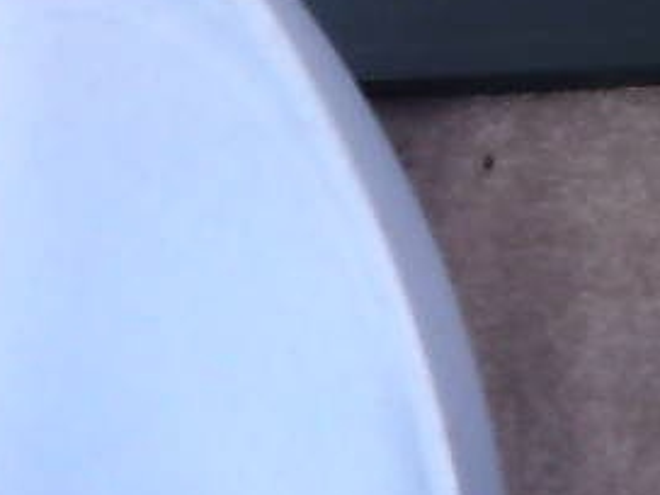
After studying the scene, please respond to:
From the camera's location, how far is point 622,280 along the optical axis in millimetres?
249

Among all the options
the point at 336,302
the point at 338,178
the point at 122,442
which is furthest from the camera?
the point at 122,442

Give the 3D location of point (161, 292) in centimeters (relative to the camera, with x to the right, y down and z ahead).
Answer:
(-2.4, 0.7, 16.5)

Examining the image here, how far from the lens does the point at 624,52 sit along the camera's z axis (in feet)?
0.853

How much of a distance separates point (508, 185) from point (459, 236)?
1.8 centimetres

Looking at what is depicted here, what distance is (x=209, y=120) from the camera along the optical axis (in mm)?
146

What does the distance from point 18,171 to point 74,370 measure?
0.109ft

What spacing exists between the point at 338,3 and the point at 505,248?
93mm

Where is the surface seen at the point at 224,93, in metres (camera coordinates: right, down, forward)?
(-0.013, -0.019, 0.142)

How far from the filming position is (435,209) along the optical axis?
28.5cm

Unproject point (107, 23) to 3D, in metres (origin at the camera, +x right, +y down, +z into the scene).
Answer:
(-0.030, -0.031, 0.159)

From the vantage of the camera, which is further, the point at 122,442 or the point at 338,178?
the point at 122,442

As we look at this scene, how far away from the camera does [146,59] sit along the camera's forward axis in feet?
0.507

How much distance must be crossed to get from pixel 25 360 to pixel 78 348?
0.056 ft

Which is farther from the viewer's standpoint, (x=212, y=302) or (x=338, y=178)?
(x=212, y=302)

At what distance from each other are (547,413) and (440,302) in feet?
0.533

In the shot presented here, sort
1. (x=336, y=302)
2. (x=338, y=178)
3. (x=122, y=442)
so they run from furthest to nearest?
1. (x=122, y=442)
2. (x=336, y=302)
3. (x=338, y=178)

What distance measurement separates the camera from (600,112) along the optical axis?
0.267m

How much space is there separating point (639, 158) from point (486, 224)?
0.137ft

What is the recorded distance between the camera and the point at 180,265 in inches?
6.28

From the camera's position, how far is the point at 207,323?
6.20 inches

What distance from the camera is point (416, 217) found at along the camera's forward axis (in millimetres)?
97
